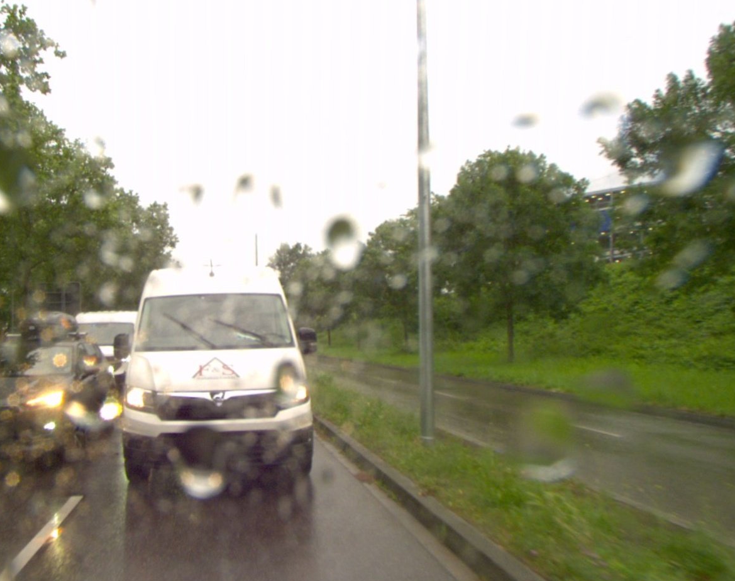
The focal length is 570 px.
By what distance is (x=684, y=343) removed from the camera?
2604 centimetres

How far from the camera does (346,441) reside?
26.6ft

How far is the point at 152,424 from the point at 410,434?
395cm

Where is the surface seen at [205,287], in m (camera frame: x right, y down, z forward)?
(-2.13, -0.05, 7.17)

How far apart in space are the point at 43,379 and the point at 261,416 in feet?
15.1

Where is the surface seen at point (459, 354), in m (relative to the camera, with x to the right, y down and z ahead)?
(4.84, 3.94, 36.74)

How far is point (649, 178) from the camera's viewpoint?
657 inches

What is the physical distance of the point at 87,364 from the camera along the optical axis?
8.15 metres

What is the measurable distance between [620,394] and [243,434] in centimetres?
1348

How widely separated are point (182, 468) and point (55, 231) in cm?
2315

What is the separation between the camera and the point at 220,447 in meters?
4.99

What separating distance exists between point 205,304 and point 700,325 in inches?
1021

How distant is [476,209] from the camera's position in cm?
2815

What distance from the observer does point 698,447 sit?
45.8ft

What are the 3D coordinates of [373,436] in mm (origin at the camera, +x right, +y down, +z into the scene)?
(-15, 2085, 8315)

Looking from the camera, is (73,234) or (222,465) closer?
(222,465)

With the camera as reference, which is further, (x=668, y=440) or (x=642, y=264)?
(x=642, y=264)

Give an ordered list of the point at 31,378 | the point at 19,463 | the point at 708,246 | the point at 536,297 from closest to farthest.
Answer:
the point at 19,463
the point at 31,378
the point at 708,246
the point at 536,297

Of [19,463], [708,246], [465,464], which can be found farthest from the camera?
[708,246]

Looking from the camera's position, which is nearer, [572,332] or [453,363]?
[453,363]

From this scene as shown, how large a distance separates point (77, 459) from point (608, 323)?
30.8 m

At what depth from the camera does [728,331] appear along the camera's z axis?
25.8 meters

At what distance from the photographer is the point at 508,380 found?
2132 centimetres
